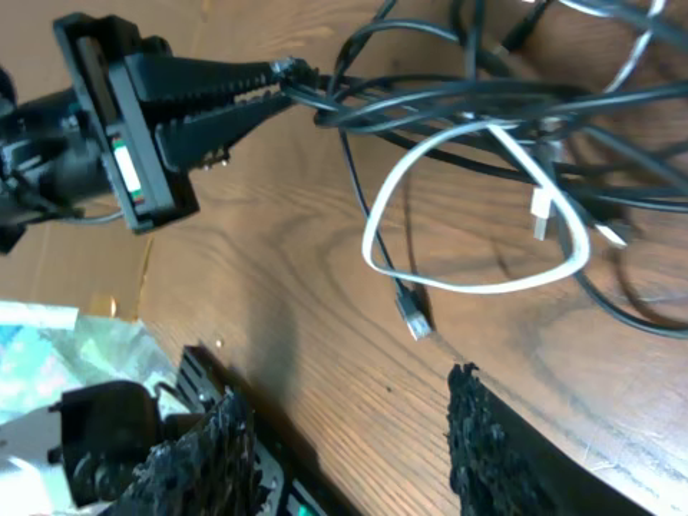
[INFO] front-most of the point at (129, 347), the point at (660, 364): the point at (660, 364)
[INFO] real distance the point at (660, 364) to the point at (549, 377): 1.9 inches
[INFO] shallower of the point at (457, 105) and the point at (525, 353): the point at (457, 105)
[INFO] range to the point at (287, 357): 17.2 inches
